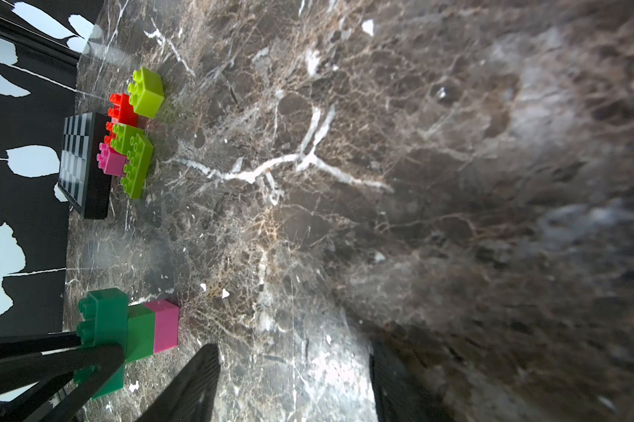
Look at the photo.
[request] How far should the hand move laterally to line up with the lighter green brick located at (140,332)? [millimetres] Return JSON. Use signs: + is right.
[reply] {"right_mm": -120}
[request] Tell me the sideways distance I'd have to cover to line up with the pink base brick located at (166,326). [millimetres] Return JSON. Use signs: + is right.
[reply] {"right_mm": -107}
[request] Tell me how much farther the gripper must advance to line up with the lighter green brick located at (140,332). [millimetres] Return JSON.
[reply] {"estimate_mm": 65}
